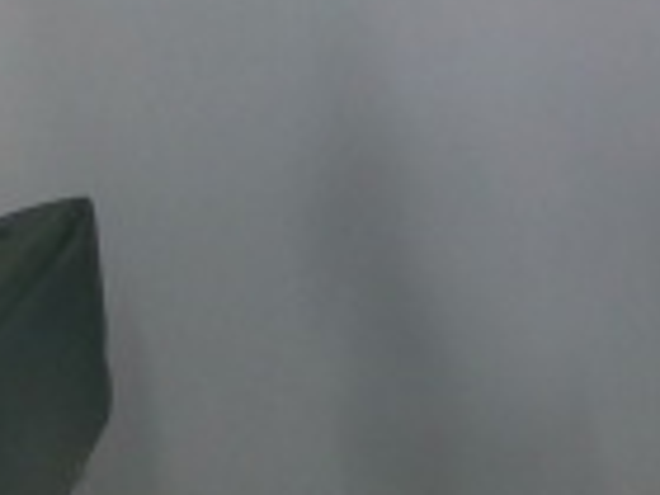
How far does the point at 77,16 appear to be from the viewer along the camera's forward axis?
0.13 meters

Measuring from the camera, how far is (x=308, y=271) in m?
0.13

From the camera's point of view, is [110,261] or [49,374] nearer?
[49,374]

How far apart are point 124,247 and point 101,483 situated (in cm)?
3.0

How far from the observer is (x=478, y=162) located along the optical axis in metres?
0.13

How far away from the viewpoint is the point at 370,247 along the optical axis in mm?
132

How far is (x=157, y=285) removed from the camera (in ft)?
0.44

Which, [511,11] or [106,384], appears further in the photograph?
[511,11]

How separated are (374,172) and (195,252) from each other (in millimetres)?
25

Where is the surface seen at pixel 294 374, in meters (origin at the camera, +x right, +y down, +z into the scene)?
(-0.004, 0.016, 0.134)

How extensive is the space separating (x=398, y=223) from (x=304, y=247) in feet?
0.04

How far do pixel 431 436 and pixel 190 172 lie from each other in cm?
4.6

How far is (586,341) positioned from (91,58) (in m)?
0.07

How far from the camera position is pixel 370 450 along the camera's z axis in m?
0.13

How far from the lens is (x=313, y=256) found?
0.435ft

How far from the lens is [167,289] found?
0.14 m

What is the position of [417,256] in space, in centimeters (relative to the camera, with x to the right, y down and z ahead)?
(1.1, 0.1, 13.1)

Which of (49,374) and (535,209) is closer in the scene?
(49,374)

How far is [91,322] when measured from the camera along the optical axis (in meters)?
0.10

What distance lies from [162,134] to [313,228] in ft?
0.07

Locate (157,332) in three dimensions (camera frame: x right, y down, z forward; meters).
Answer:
(-0.022, 0.011, 0.135)
